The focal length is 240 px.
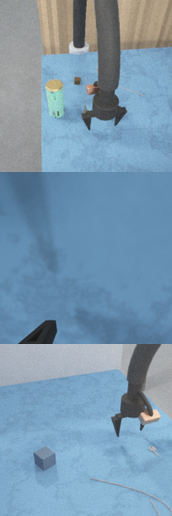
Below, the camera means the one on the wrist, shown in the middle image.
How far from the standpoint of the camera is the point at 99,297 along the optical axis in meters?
0.121

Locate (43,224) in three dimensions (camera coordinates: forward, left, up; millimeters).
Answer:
(112, 18, 15)

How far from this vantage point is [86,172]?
0.101m

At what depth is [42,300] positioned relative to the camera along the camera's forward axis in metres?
0.126

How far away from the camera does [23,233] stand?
0.114 m

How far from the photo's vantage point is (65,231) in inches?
4.38

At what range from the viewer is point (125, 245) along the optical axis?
0.359ft

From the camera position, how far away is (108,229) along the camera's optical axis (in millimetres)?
108

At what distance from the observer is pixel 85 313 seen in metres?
0.125

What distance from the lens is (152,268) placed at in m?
0.111
